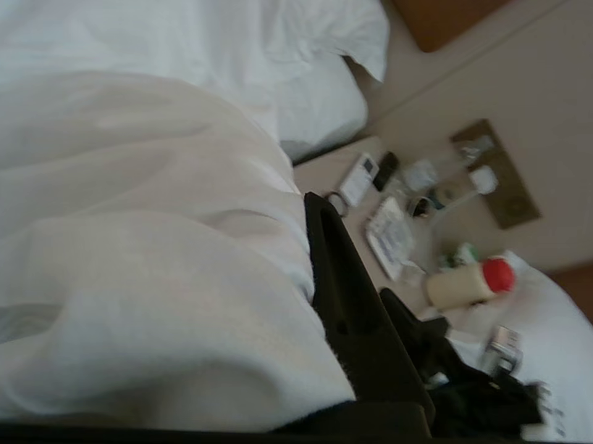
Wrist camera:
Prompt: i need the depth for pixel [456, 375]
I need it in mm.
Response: It's roughly 438 millimetres from the lens.

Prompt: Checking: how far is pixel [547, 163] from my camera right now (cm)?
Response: That's 88.5 centimetres.

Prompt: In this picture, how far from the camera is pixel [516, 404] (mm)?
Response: 414 millimetres from the camera.

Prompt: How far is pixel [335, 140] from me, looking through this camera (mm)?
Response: Somewhere near 847 millimetres.

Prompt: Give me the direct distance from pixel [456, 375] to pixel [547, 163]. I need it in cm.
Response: Somewhere around 63.8 centimetres.

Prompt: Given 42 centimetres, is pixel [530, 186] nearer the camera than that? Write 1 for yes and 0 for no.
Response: 0

